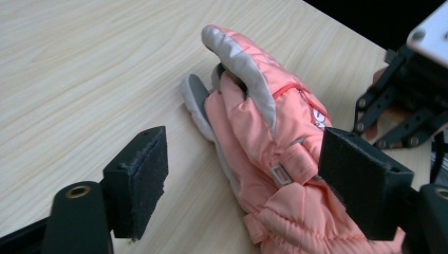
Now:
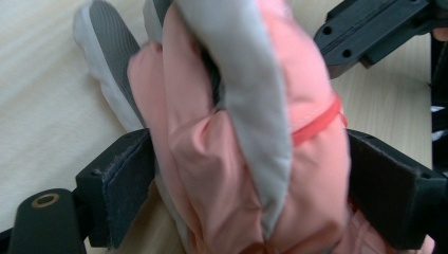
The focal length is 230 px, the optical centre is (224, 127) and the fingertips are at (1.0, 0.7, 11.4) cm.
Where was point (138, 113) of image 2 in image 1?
[210, 124]
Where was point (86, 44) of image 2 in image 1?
[186, 95]
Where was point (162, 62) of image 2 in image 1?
[221, 98]
